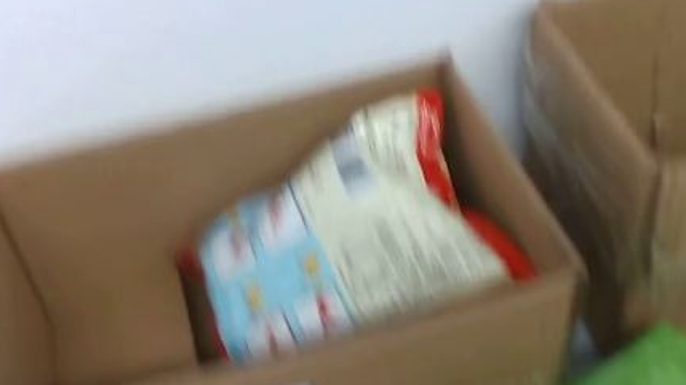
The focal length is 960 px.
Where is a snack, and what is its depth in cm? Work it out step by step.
Location: (366, 238)
Opposite edges: (199, 268), (452, 189)
Size in pixels = √((452 - 199)² + (268 - 189)²) = 265 px
Real size ≈ 17.3 cm
Distance from the camera = focal length × real size / size in pixels = 960 × 17.3 / 265 = 62.7 cm
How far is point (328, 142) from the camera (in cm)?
64.7
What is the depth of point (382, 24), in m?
0.62
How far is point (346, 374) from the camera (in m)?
0.49
